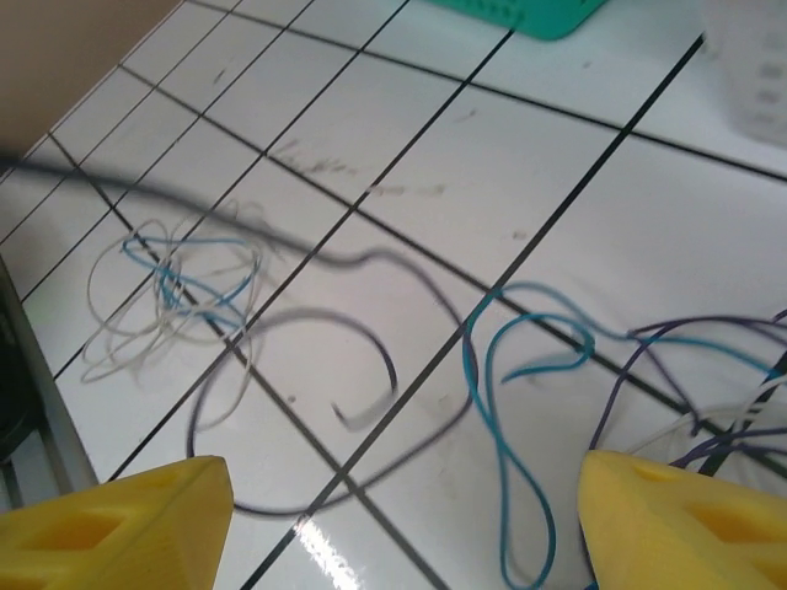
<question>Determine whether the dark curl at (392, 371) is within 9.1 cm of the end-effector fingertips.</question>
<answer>no</answer>
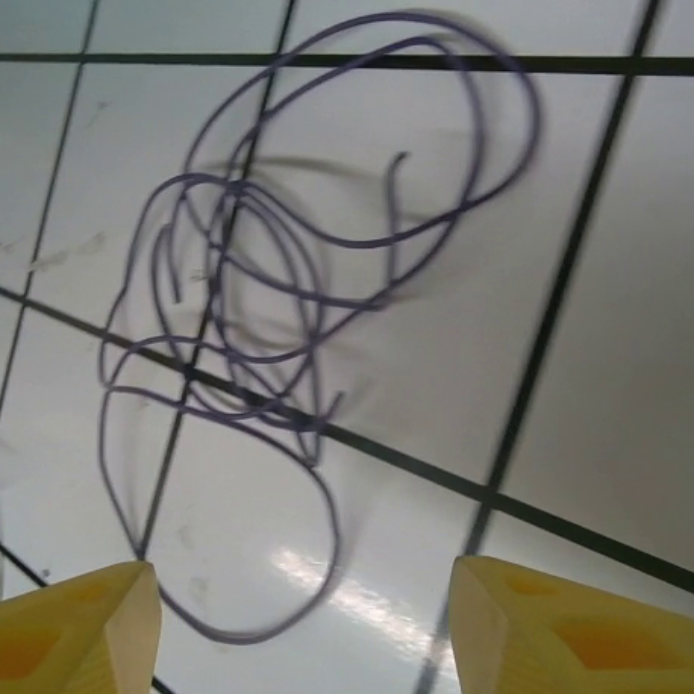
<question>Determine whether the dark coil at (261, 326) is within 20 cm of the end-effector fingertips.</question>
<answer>yes</answer>
